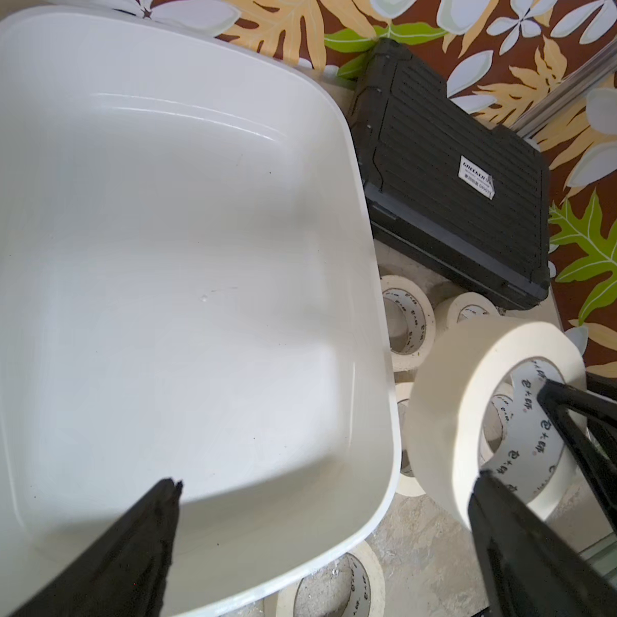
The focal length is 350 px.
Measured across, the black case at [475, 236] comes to 36.3 cm.
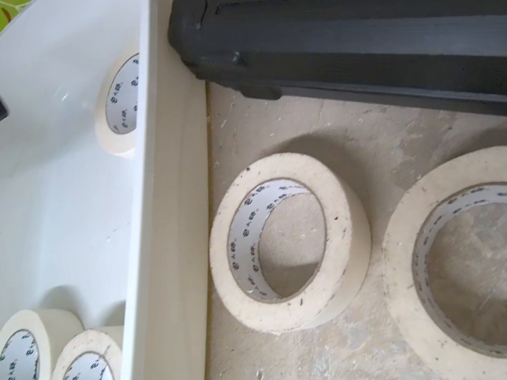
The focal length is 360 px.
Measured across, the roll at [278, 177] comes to 11.8 cm.
